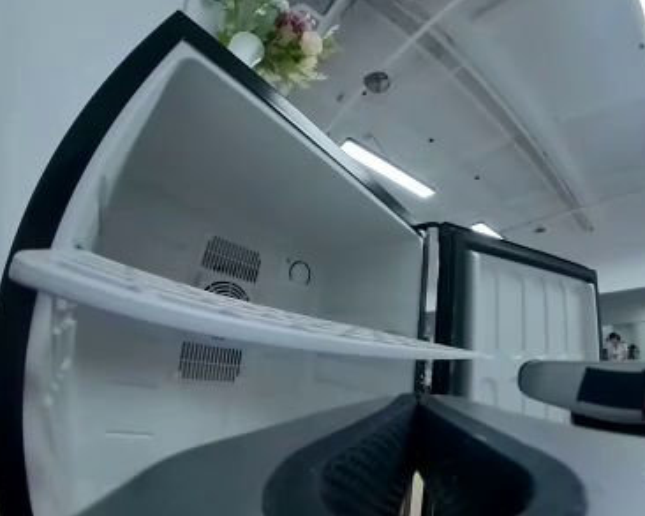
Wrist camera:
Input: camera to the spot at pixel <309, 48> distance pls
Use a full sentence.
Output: By my estimate, the spot at pixel <309, 48> is 1.2 feet from the camera.
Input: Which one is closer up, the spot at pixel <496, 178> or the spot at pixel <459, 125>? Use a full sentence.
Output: Between the spot at pixel <459, 125> and the spot at pixel <496, 178>, the nearer to the camera turns out to be the spot at pixel <459, 125>.
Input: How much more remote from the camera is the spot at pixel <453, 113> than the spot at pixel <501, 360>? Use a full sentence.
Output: The depth gap between the spot at pixel <501, 360> and the farther spot at pixel <453, 113> is 7.5 feet.
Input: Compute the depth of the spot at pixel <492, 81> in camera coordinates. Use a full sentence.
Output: The spot at pixel <492, 81> has a depth from the camera of 6.4 feet.
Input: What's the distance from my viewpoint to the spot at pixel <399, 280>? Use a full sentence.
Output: The picture puts the spot at pixel <399, 280> at a depth of 1.3 feet.
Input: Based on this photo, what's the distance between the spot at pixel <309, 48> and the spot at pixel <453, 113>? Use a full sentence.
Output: The segment joining the spot at pixel <309, 48> and the spot at pixel <453, 113> has a length of 9.8 feet.
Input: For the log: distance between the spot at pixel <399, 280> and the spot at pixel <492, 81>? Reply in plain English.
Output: Straight-line distance, the spot at pixel <399, 280> to the spot at pixel <492, 81>: 9.1 feet.
